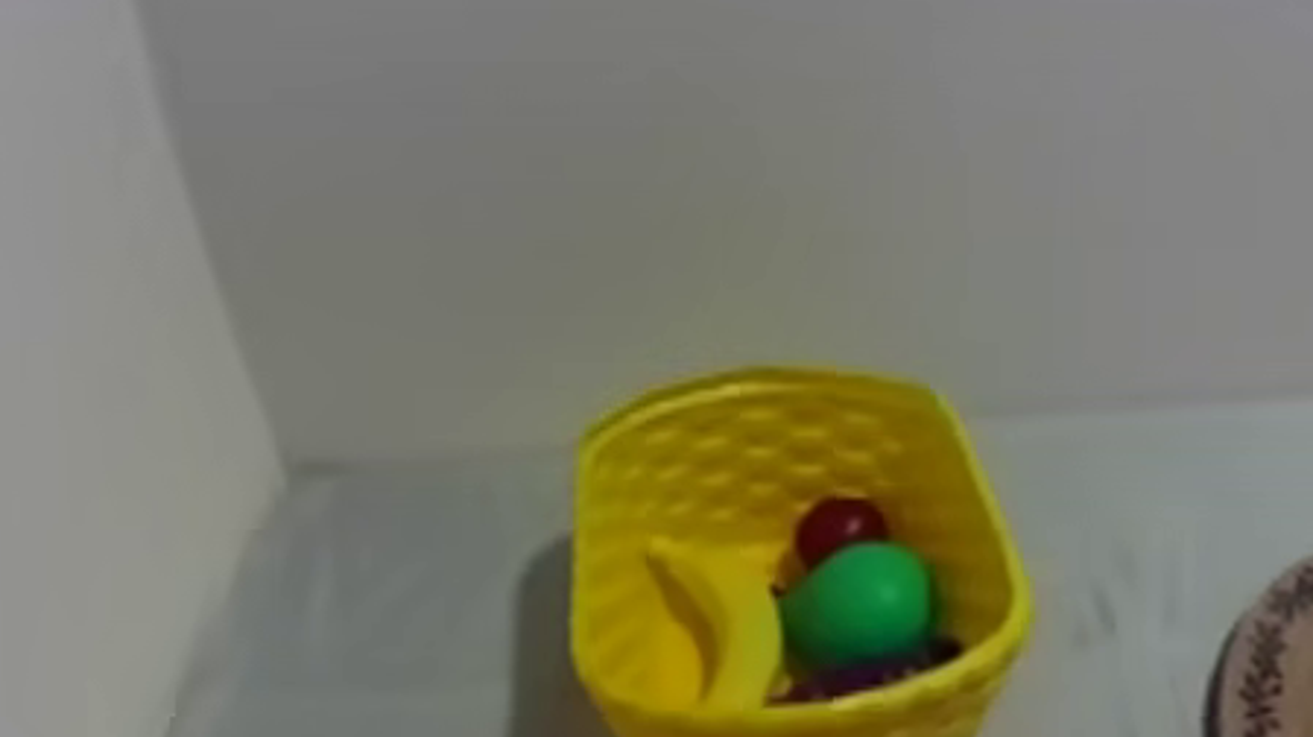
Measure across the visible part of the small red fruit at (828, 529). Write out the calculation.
Real size ≈ 4.6 cm
Opposite edges: (797, 542), (878, 509)
Size in the image = sqrt((878 - 797)^2 + (542 - 509)^2) = 87 px
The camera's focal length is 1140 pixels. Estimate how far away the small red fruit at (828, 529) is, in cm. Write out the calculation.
Depth = focal length * real size / size in the image = 1140 * 4.6 / 87 = 60.3 cm
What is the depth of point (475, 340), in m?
0.703
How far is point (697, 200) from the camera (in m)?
0.645
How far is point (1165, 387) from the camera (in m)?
0.691
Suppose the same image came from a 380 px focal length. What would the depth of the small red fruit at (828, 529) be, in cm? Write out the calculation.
Depth = focal length * real size / size in the image = 380 * 4.6 / 87 = 20.1 cm
